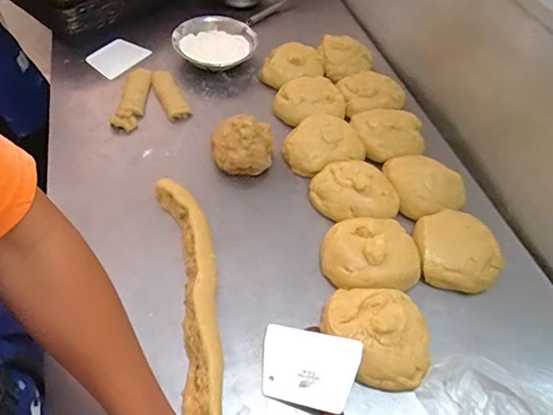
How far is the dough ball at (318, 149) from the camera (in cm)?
86.2
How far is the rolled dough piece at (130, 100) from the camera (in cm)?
94.4
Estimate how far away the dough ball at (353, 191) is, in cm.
78.6
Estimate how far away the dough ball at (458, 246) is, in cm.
73.5
